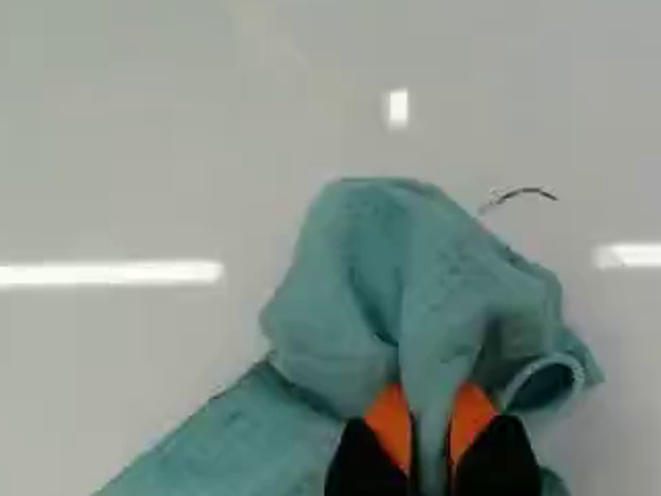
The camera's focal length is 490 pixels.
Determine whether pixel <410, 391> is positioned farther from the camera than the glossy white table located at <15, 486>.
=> no
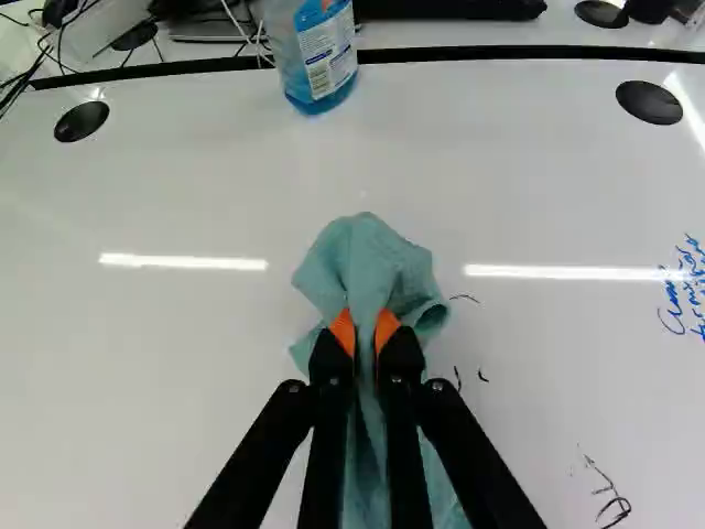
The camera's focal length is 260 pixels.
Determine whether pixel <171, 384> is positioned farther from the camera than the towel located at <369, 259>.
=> yes
